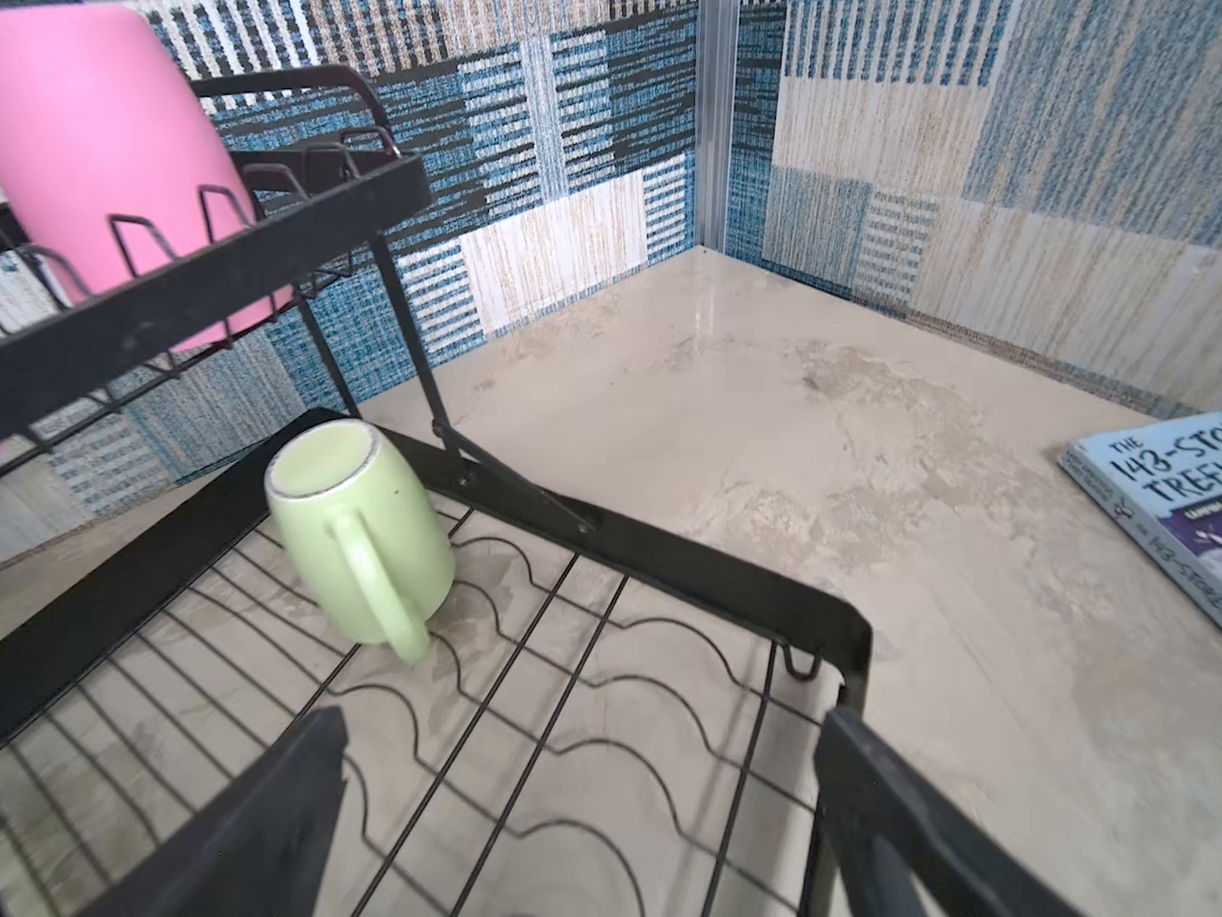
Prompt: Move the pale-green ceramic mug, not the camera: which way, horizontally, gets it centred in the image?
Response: Right.

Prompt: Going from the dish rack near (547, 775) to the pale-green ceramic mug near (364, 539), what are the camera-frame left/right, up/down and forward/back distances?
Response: Left: 8.9 centimetres, up: 11.1 centimetres and back: 0.5 centimetres.

